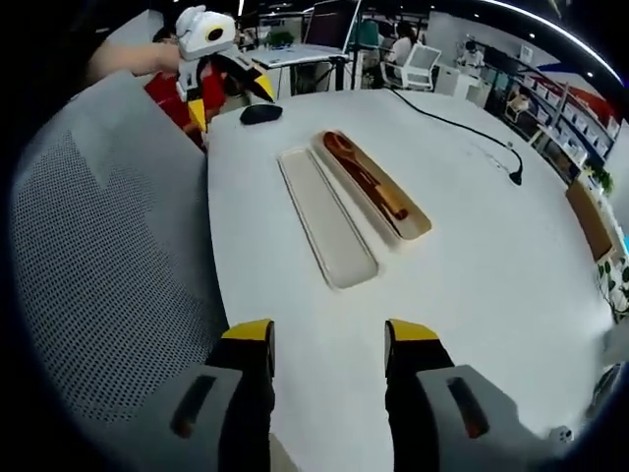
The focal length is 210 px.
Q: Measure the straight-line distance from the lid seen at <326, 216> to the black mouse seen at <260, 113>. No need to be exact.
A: 33 centimeters
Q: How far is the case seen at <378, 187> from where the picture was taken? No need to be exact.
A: 26 centimeters
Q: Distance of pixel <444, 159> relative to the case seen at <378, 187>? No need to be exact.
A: 20 centimeters
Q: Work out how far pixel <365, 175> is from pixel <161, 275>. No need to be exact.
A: 28 centimeters
